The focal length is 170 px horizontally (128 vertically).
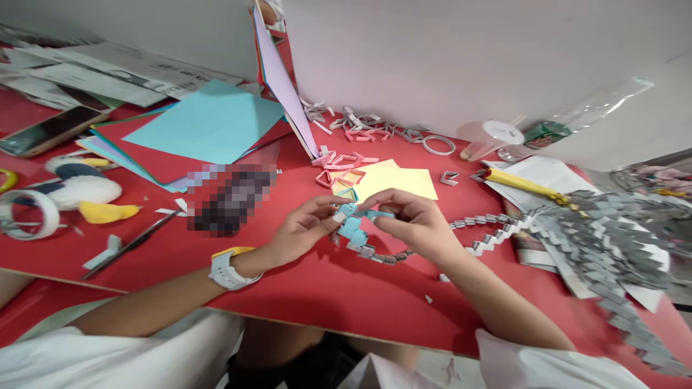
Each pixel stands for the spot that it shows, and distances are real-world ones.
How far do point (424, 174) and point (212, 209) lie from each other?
43.0 centimetres

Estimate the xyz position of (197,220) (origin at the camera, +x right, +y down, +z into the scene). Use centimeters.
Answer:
(-23.5, 5.1, 26.2)

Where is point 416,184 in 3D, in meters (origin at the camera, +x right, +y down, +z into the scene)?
(0.150, -0.032, 0.381)

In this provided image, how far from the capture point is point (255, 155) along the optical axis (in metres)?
0.365

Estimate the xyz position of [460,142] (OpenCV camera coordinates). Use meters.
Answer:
(0.329, -0.210, 0.501)

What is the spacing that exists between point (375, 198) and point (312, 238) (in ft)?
0.304

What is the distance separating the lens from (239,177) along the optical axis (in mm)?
297

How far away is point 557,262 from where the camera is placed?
0.318 metres

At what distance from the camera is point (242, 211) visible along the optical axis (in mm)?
296

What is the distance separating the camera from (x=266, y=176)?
0.319m

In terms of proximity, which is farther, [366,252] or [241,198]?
[241,198]

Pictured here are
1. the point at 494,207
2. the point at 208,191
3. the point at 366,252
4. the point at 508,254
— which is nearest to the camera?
the point at 366,252

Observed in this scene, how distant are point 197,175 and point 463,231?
0.490 metres

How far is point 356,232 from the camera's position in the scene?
0.641 ft

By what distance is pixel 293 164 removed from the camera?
366 millimetres

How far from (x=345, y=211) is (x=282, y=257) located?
0.099m

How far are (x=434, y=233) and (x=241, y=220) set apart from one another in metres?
0.298

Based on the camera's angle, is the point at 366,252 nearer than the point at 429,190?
Yes

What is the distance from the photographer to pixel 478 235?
337mm

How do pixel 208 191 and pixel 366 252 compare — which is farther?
pixel 208 191

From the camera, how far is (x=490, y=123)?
36.7cm

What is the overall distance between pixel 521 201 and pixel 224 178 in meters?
0.603

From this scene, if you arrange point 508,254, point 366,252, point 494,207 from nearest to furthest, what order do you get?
point 366,252
point 508,254
point 494,207
